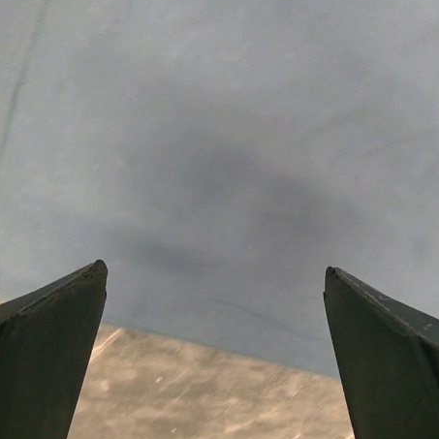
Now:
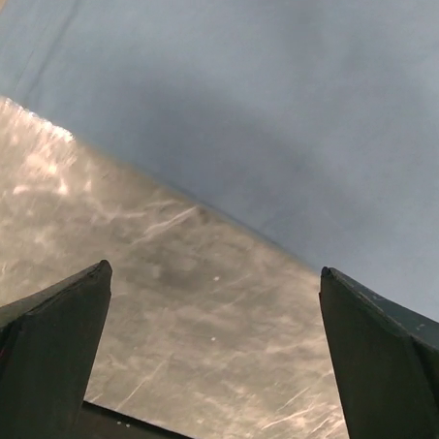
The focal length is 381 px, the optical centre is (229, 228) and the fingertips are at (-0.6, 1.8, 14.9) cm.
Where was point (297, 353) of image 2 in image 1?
[257, 427]
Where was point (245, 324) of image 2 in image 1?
[198, 412]
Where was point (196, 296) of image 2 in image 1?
[144, 398]
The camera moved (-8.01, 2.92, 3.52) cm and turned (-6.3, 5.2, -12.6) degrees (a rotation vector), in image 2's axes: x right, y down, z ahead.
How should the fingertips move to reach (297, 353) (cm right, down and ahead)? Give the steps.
Match in image 1: (257, 427)
Lens distortion: small
Corrected for the turn = (257, 427) rotated by (6.3, -5.2, 12.6) degrees = (185, 375)
Parallax in x = 185 - 297 = -112 px
Pixels from centre = 185 - 229 = -44 px
Depth = (focal length * move right - pixels from centre * move ahead) / parallax = (381 * (-8.01) - (-44) * 3.52) / (-112) = (-3051.81 - (-154.88)) / (-112) = -2896.93 / (-112) = 25.9 cm
Right of the camera = (x - centre x) * depth / focal length = (297 - 229) * 25.9 / 381 = 4.6 cm
Down from the camera = (y - centre y) * depth / focal length = (353 - 228) * 25.9 / 381 = 8.5 cm
From the fingertips = (right, down, depth) - fingertips = (4.6, 8.5, 25.9) - (-0.6, 1.8, 14.9) = (5.2, 6.7, 11.0) cm
If I closed now, would that point be between the fingertips? no
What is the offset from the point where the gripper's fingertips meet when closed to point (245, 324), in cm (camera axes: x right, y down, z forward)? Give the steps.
Match in image 1: (198, 412)
Lens distortion: small
Corrected for the turn = (198, 412) rotated by (6.3, -5.2, 12.6) degrees = (131, 351)
Parallax in x = 131 - 245 = -114 px
Pixels from centre = 131 - 229 = -98 px
Depth = (focal length * move right - pixels from centre * move ahead) / parallax = (381 * (-8.01) - (-98) * 3.52) / (-114) = (-3051.81 - (-344.96)) / (-114) = -2706.85 / (-114) = 23.7 cm
Right of the camera = (x - centre x) * depth / focal length = (245 - 229) * 23.7 / 381 = 1.0 cm
Down from the camera = (y - centre y) * depth / focal length = (324 - 228) * 23.7 / 381 = 6.0 cm
From the fingertips = (right, down, depth) - fingertips = (1.0, 6.0, 23.7) - (-0.6, 1.8, 14.9) = (1.6, 4.2, 8.8) cm
If I closed now, would that point be between the fingertips? no
